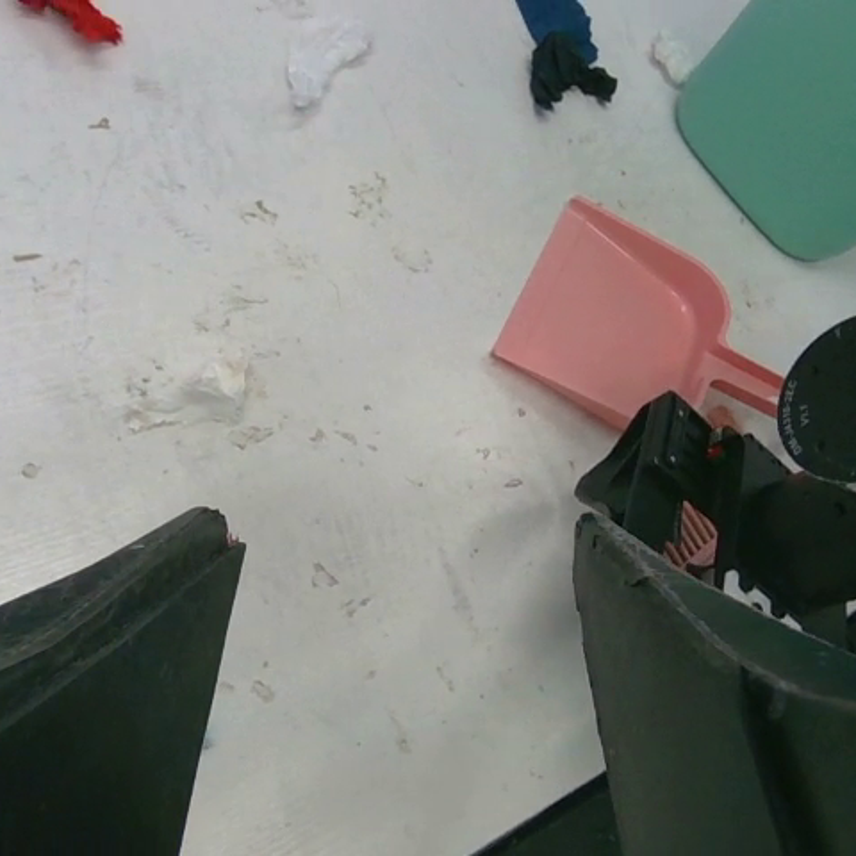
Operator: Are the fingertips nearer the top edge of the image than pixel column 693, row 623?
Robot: yes
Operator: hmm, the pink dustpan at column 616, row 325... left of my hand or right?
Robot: right
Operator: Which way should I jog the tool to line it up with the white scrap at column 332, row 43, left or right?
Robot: left
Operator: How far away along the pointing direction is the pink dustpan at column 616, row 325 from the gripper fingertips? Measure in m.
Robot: 0.293m
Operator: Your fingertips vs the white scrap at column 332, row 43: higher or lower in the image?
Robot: lower
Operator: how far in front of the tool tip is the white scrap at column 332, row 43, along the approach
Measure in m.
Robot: 0.424m
